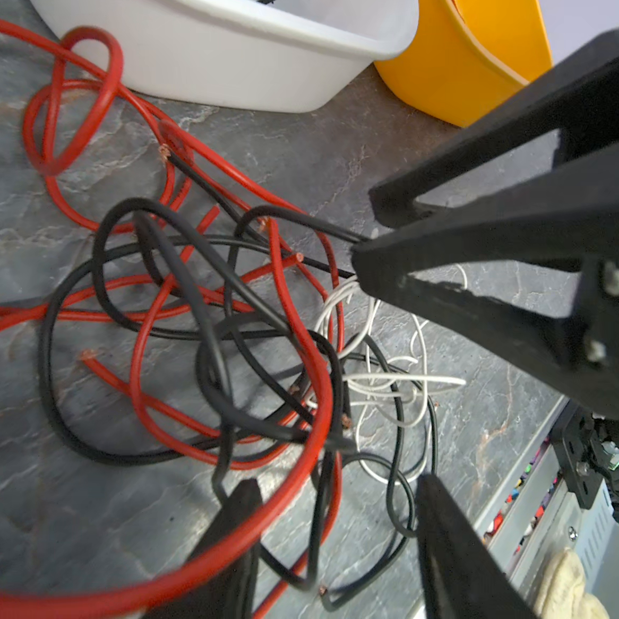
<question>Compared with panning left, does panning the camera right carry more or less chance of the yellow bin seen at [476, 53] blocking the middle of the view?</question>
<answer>More.</answer>
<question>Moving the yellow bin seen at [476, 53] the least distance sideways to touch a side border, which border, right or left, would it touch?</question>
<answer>Right.</answer>
